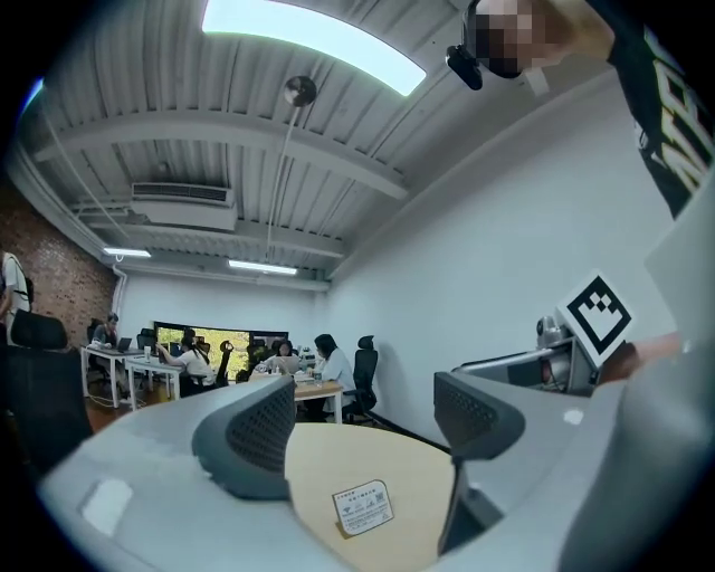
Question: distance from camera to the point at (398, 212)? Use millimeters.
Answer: The camera is 1815 millimeters from the point at (398, 212).

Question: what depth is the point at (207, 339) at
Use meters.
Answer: Roughly 2.93 meters.

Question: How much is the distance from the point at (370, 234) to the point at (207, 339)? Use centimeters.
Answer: Just about 411 centimeters.

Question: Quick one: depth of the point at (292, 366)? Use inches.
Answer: 72 inches, roughly.

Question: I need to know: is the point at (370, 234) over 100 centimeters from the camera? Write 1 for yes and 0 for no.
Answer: 1

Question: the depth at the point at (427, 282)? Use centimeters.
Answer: That's 156 centimeters.

